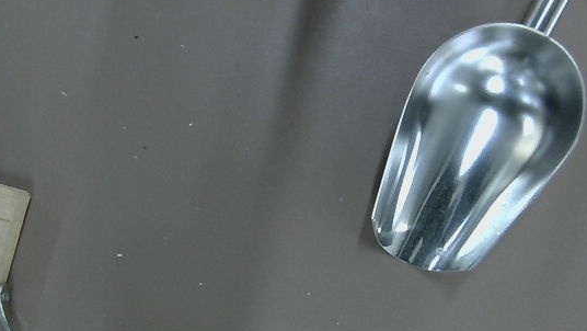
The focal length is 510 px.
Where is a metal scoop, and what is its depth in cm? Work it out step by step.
Position in the image: (491, 122)
Edges: (426, 61), (558, 167)
Size in pixels = sqrt((558 - 426)^2 + (167 - 61)^2) = 169 px
Physical size ≈ 9.8 cm
Distance = focal length * physical size / size in pixels = 510 * 9.8 / 169 = 29.6 cm
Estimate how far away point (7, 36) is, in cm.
33.5
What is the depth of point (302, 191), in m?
0.330
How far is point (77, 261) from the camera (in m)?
0.329
